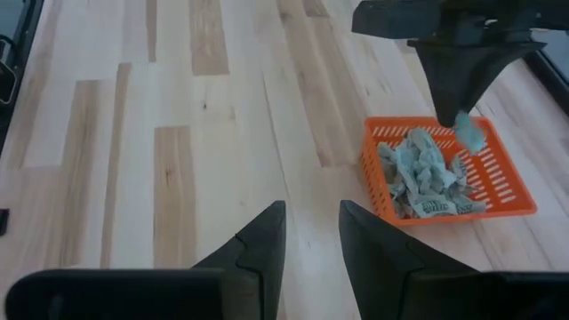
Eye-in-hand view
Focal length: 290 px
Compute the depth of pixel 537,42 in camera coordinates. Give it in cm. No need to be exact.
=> 20 cm
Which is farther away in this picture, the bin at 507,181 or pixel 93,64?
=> pixel 93,64
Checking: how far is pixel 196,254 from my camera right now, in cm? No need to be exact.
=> 27 cm
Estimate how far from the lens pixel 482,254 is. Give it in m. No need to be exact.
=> 0.31 m
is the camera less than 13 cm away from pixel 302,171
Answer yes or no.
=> no
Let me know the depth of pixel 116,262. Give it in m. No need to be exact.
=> 0.25 m
